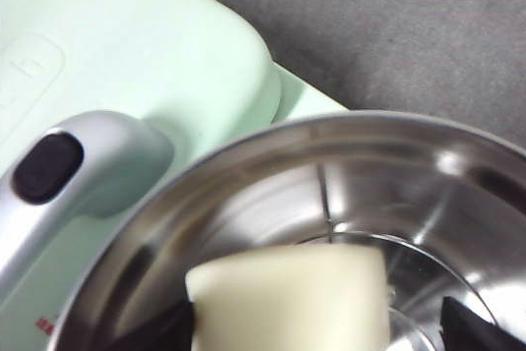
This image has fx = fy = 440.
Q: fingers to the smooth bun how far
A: Around 11 millimetres.
